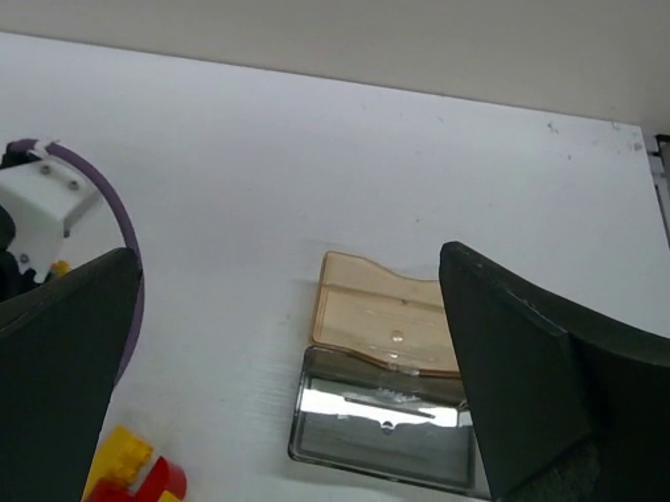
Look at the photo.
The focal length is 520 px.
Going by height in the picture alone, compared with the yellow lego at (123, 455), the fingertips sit higher.
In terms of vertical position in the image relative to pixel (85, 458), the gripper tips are further up.
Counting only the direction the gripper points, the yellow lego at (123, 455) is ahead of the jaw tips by 0.014 meters.
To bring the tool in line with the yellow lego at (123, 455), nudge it left.
